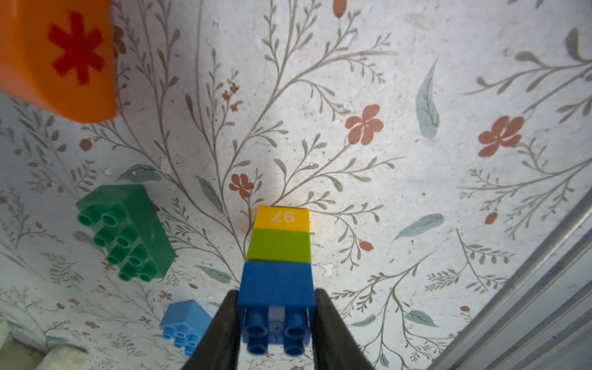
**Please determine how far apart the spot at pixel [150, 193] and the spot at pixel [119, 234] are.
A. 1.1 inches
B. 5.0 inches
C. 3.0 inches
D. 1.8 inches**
A

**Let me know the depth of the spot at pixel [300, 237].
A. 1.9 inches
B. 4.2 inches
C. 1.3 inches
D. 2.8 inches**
B

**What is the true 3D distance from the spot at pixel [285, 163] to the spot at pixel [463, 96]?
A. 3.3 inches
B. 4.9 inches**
A

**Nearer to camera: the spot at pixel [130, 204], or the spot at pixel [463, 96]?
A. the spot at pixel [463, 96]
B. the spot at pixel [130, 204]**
A

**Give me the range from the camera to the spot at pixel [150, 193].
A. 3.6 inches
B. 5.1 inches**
B

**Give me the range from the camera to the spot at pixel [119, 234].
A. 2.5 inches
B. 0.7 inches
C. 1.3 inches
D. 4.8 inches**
D

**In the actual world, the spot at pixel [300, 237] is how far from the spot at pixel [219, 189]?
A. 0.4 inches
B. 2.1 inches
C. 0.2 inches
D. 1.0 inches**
B

